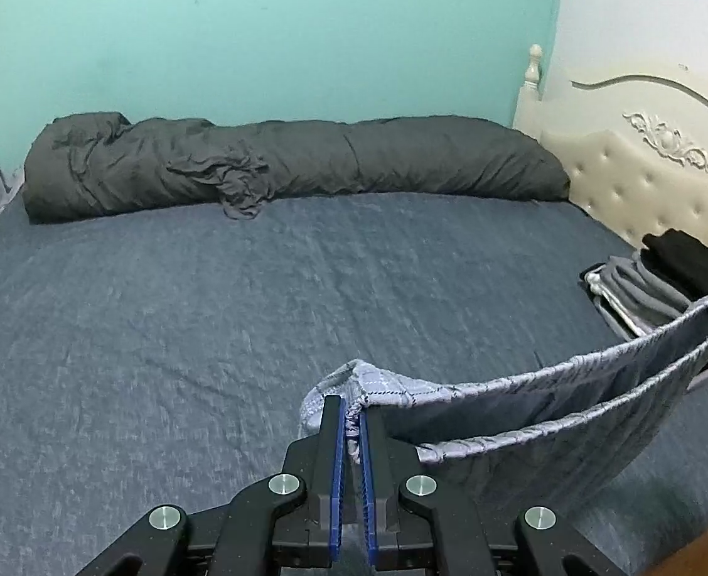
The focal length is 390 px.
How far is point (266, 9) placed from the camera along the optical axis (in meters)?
1.009

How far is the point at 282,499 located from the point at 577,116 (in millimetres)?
1506

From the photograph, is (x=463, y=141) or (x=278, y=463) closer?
(x=278, y=463)

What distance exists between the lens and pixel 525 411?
149 millimetres

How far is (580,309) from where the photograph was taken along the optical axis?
2.562 ft

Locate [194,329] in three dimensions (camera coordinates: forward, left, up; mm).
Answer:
(599, 258, -65)

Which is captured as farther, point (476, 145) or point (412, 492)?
point (476, 145)

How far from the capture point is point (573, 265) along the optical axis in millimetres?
932

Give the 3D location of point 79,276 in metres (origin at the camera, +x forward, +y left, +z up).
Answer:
(0.662, 0.560, 0.031)

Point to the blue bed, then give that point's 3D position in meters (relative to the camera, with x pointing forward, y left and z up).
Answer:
(128, 316), at (0.599, 0.387, -0.044)

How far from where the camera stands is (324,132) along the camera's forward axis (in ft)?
3.606

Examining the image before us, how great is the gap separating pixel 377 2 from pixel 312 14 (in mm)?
228

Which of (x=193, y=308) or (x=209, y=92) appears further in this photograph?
(x=209, y=92)

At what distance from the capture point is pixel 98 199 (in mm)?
818

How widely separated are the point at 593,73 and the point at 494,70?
0.424 m

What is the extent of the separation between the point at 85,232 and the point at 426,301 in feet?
2.653

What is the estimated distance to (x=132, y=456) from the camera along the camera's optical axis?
39.8 centimetres

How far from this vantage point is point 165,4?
89.1cm
